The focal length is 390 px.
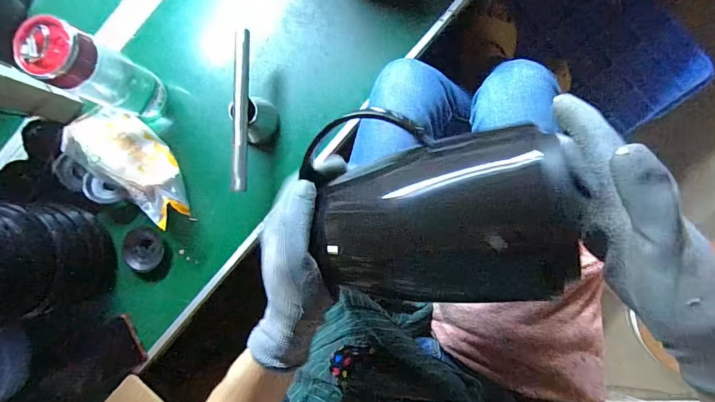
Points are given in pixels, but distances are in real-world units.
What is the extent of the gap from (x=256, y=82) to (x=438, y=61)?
470mm

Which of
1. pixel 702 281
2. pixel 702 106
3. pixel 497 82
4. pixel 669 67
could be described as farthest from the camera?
pixel 702 106

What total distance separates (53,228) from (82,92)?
170 mm

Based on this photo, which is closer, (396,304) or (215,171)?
(396,304)

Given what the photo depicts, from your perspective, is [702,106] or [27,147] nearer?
[27,147]

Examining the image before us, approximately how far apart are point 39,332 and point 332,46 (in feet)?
1.893

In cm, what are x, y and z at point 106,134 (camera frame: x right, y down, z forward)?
(-33.5, -8.9, 52.4)

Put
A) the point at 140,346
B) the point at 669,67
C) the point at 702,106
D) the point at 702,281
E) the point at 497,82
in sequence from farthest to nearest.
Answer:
the point at 702,106 > the point at 669,67 > the point at 140,346 > the point at 497,82 > the point at 702,281

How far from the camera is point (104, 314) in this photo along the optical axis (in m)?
0.659

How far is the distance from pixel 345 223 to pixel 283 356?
125 mm

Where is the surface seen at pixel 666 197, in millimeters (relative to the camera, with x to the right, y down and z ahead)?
(158, -2, 201)

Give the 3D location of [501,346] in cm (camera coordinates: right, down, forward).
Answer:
(15.5, 15.6, 42.1)

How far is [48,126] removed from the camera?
0.592 metres

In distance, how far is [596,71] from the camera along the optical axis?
90.6 cm

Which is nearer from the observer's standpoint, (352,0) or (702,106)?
(352,0)

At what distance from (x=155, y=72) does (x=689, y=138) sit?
1.395 metres

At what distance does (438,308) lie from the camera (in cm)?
49.6

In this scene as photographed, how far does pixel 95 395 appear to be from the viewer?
69.5 centimetres

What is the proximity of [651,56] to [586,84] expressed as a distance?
0.131 meters

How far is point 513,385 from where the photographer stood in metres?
0.422

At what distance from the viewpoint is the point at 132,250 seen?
53.9 centimetres

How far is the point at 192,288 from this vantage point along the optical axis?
56.5 cm

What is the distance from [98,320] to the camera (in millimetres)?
651
